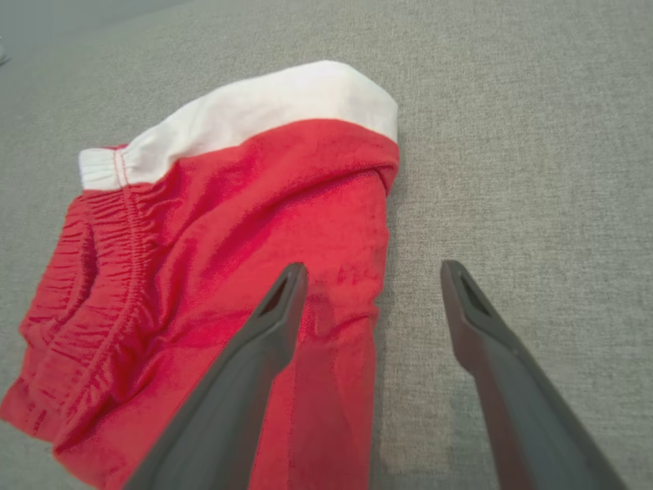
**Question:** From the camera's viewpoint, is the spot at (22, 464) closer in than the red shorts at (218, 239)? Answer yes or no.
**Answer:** No.

